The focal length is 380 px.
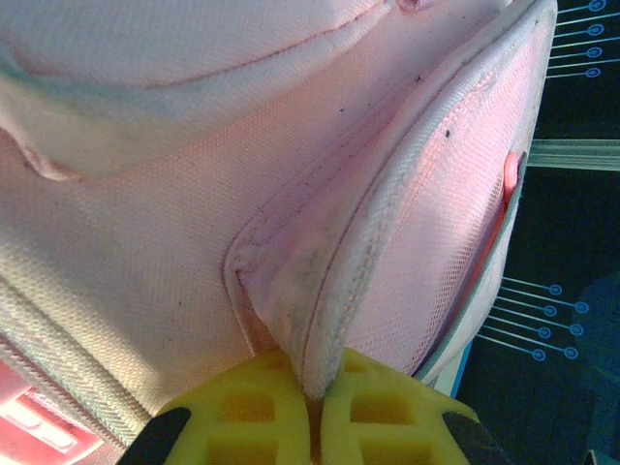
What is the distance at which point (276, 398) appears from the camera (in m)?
0.068

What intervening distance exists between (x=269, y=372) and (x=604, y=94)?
0.708 metres

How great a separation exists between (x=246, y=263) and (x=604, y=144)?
2.541ft

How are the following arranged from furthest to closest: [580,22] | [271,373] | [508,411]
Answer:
1. [508,411]
2. [580,22]
3. [271,373]

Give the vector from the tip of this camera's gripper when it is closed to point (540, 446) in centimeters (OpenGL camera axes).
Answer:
(33.2, -27.6, -44.7)

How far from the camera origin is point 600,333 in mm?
559

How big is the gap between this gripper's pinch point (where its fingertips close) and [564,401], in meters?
0.624

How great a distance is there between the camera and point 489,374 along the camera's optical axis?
61.0 centimetres

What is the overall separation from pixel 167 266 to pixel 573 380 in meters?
0.666

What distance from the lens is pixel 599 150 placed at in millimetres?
644

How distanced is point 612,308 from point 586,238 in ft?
0.390

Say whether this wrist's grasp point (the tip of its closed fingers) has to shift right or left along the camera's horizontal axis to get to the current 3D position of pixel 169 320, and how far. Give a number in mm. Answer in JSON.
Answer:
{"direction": "left", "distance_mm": 32}

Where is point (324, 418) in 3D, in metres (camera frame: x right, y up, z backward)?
(0.002, -0.030, -0.061)

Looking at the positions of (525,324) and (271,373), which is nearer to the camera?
(271,373)

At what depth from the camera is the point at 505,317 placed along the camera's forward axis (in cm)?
63.6

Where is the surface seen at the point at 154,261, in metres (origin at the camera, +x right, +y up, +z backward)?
(-0.033, -0.006, -0.080)

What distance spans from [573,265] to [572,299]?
58 mm

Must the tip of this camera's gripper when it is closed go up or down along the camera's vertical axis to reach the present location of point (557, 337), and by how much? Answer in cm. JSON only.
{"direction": "down", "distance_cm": 13.1}

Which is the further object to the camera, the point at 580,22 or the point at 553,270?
the point at 553,270

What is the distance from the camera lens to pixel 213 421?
60 mm

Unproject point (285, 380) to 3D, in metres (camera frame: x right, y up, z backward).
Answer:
(-0.005, -0.029, -0.073)

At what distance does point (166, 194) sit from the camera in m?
0.080

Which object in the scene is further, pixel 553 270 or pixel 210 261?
pixel 553 270

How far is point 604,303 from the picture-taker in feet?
1.880

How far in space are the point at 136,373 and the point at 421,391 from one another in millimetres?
57

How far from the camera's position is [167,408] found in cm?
6.4

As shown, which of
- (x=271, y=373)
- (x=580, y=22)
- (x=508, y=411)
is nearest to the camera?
(x=271, y=373)
